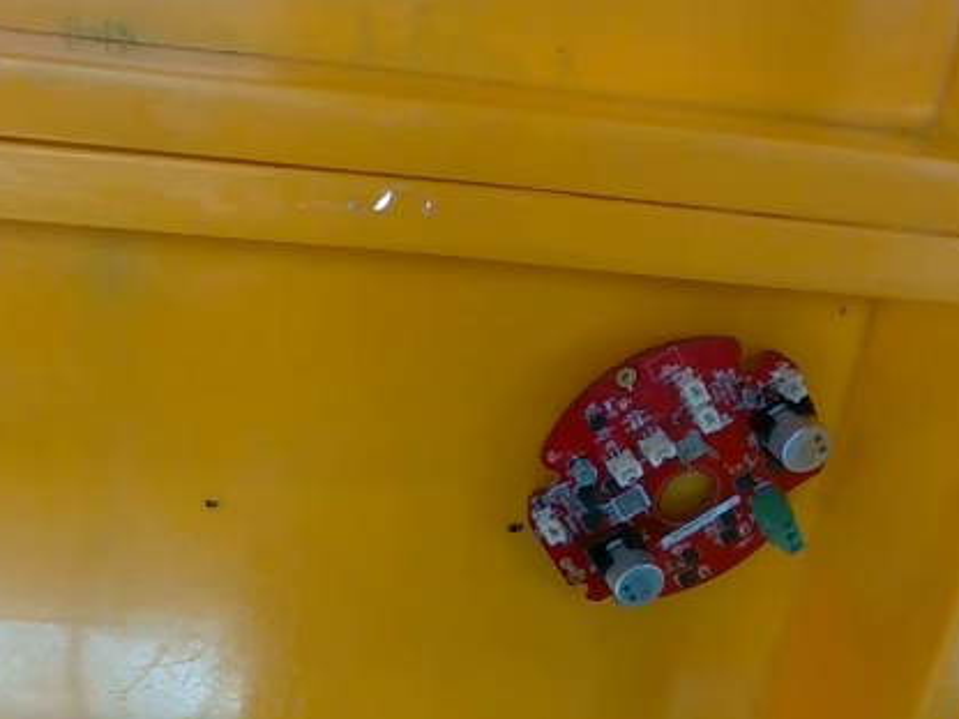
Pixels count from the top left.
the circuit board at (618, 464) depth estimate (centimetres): 26.3
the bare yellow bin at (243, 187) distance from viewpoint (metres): 0.181
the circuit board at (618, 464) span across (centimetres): 8.7
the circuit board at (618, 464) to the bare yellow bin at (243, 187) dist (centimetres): 14.0
